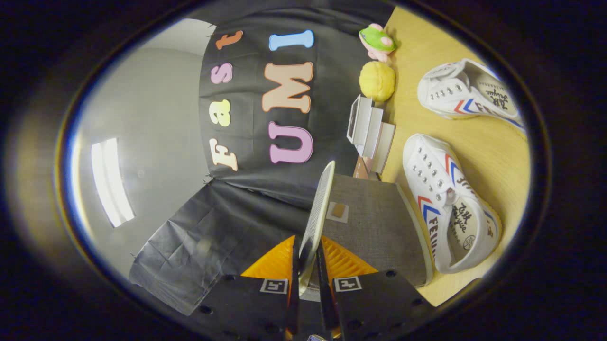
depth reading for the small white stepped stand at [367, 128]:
42.4 cm
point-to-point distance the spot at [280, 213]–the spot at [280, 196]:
21.6 cm
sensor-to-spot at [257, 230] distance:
102.5 cm
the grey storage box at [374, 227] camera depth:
19.5 cm
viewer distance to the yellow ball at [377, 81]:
34.7 cm
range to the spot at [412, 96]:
25.7 cm
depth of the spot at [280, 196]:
137.4 cm
